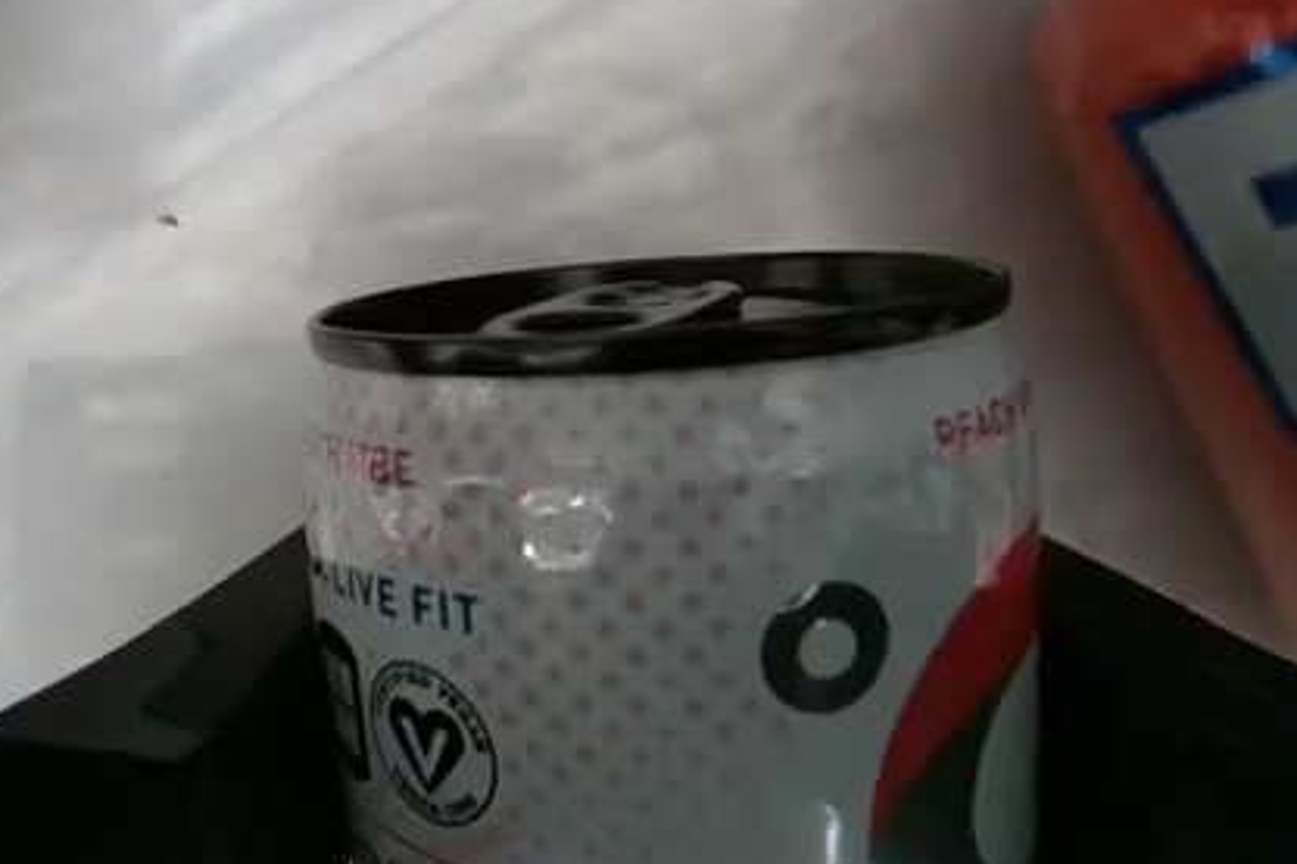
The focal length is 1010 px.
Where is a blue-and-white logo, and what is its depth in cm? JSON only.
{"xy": [1292, 251], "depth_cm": 7.7}
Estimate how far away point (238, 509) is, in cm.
11.4
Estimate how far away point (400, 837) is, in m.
0.067
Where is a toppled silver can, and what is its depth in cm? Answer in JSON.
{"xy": [668, 559], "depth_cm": 5.8}
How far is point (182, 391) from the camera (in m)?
0.112
